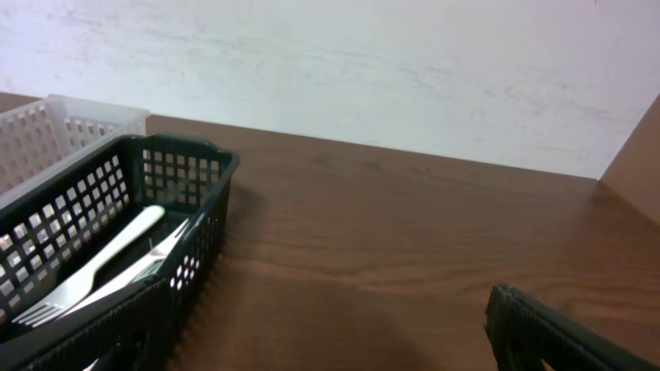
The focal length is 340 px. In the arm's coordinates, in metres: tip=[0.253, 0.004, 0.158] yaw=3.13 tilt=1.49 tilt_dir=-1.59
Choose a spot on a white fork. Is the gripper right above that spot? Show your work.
White fork: at (69, 293)
Spot straight below the gripper: below the picture
Error right in the picture ≈ -0.192 m
Error up in the picture ≈ 0.121 m
Picture right, in the arm's axes = (cos(yaw), sin(yaw)) = (cos(3.13), sin(3.13)) = (-1.000, 0.012)
Picture up, in the arm's axes = (-sin(yaw), cos(yaw)) = (-0.012, -1.000)
Move = error right × picture right + error up × picture up = -0.192 × (-1.000, 0.012) + 0.121 × (-0.012, -1.000) = (0.191, -0.123) m
Goal = tip + move = (0.253, 0.004) + (0.191, -0.123) = (0.444, -0.119) m
Distance to move = √(0.191² + (-0.123)²) = 0.227 m
Lined up (within 0.02 m)? 0.227 ≥ 0.02, so no
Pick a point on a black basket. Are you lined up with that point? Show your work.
Black basket: at (166, 170)
Spot straight below the gripper: below the picture
Error right in the picture ≈ -0.164 m
Error up in the picture ≈ 0.249 m
Picture right, in the arm's axes = (cos(yaw), sin(yaw)) = (cos(3.13), sin(3.13)) = (-1.000, 0.012)
Picture up, in the arm's axes = (-sin(yaw), cos(yaw)) = (-0.012, -1.000)
Move = error right × picture right + error up × picture up = -0.164 × (-1.000, 0.012) + 0.249 × (-0.012, -1.000) = (0.161, -0.251) m
Goal = tip + move = (0.253, 0.004) + (0.161, -0.251) = (0.414, -0.247) m
Distance to move = √(0.161² + (-0.251)²) = 0.298 m
Lined up (within 0.02 m)? 0.298 ≥ 0.02, so no
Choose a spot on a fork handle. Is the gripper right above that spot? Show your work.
Fork handle: at (152, 212)
Spot straight below the gripper: below the picture
Error right in the picture ≈ -0.178 m
Error up in the picture ≈ 0.230 m
Picture right, in the arm's axes = (cos(yaw), sin(yaw)) = (cos(3.13), sin(3.13)) = (-1.000, 0.012)
Picture up, in the arm's axes = (-sin(yaw), cos(yaw)) = (-0.012, -1.000)
Move = error right × picture right + error up × picture up = -0.178 × (-1.000, 0.012) + 0.230 × (-0.012, -1.000) = (0.175, -0.232) m
Goal = tip + move = (0.253, 0.004) + (0.175, -0.232) = (0.428, -0.228) m
Distance to move = √(0.175² + (-0.232)²) = 0.291 m
Lined up (within 0.02 m)? 0.291 ≥ 0.02, so no
